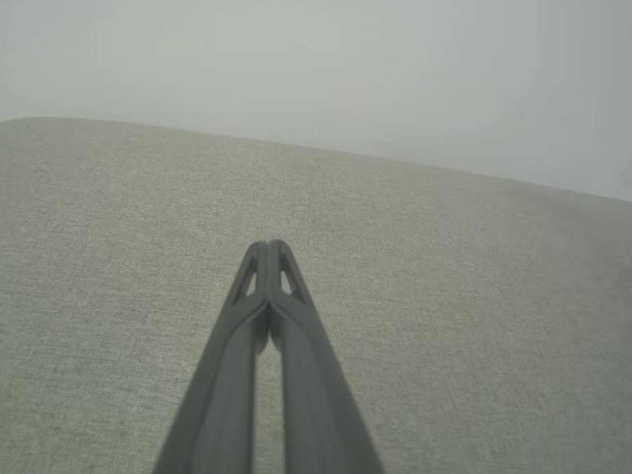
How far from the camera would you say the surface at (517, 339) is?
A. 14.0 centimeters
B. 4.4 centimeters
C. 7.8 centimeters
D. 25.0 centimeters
D
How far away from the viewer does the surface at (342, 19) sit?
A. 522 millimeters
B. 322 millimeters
A
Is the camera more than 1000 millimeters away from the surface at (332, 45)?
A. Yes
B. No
B
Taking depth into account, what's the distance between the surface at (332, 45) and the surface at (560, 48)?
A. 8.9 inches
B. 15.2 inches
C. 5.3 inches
B
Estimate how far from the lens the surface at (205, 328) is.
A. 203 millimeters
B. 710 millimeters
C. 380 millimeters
A
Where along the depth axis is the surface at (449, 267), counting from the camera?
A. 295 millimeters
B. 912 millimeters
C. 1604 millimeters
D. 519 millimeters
A
